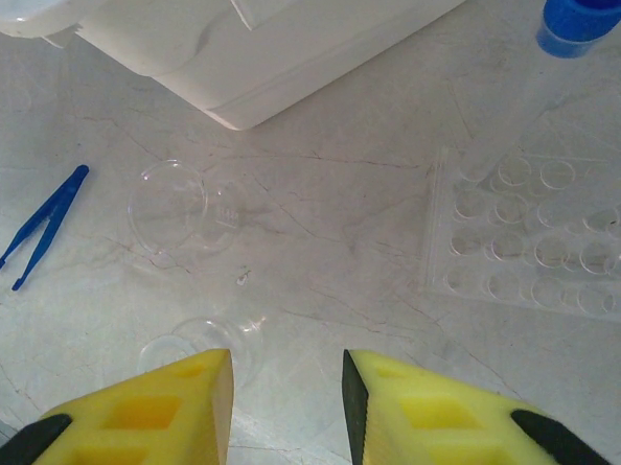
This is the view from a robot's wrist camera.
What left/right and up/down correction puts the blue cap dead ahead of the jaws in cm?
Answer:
Correction is 6 centimetres to the right and 7 centimetres up.
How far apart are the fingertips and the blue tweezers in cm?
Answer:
Distance is 28 centimetres.
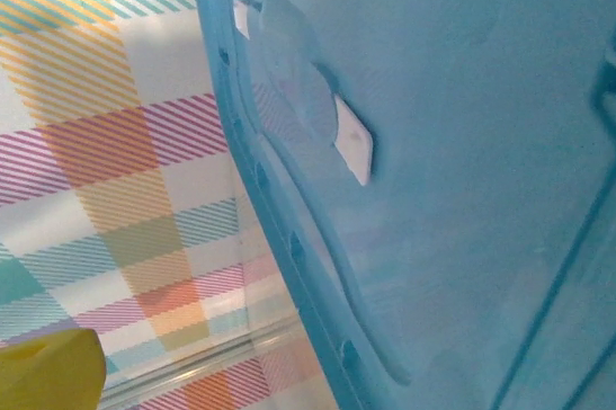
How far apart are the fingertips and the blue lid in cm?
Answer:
Distance is 5 centimetres.
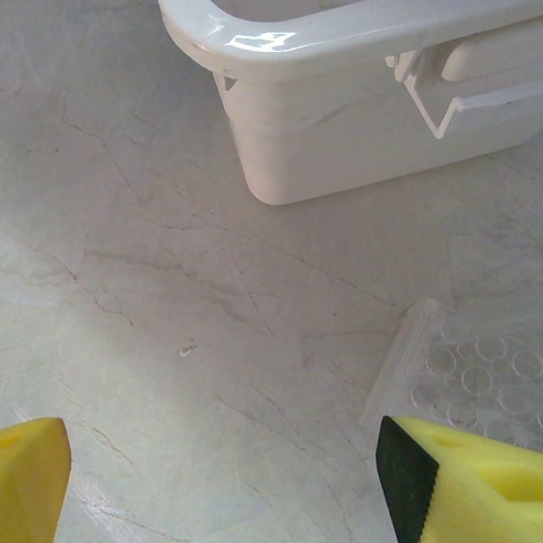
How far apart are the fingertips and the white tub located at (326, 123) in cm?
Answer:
Distance is 14 centimetres.
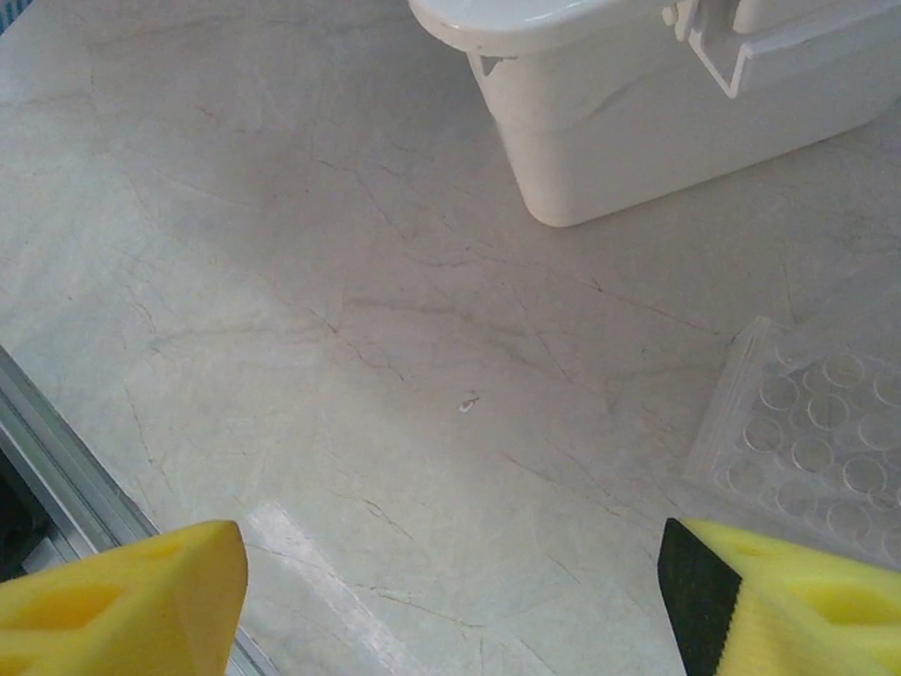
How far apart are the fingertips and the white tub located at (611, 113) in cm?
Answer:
Distance is 17 centimetres.
